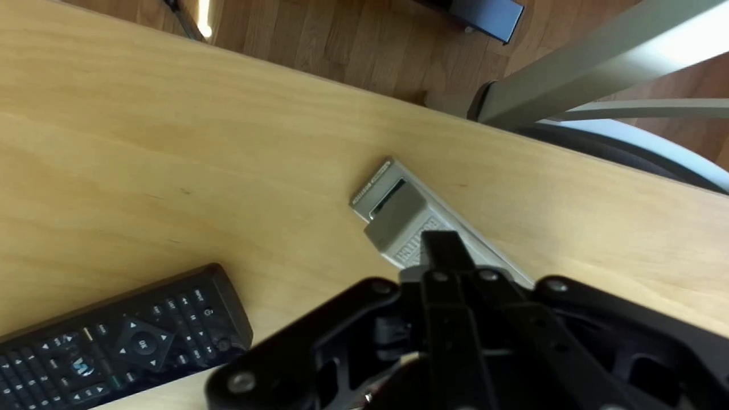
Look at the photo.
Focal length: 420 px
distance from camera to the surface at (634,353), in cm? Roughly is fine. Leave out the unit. 10
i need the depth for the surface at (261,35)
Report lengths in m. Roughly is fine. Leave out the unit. 0.91
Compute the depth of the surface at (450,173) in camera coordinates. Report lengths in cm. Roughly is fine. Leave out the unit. 24
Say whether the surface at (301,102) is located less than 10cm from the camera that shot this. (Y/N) N.
